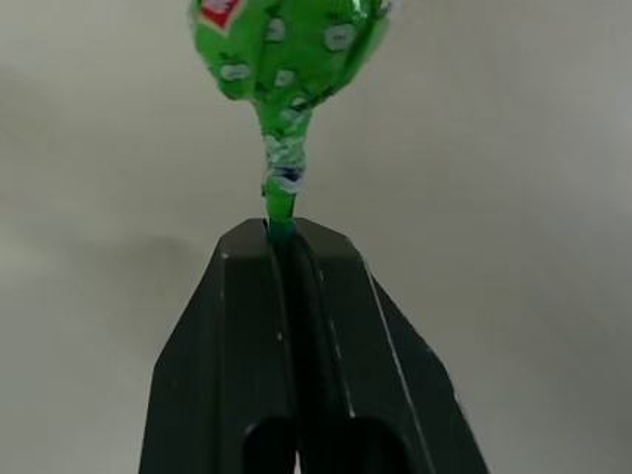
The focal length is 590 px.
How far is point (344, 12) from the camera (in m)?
0.078
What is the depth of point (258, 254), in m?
0.076
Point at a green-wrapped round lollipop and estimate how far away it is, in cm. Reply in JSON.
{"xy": [289, 15], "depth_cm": 7.8}
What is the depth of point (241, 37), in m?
0.081
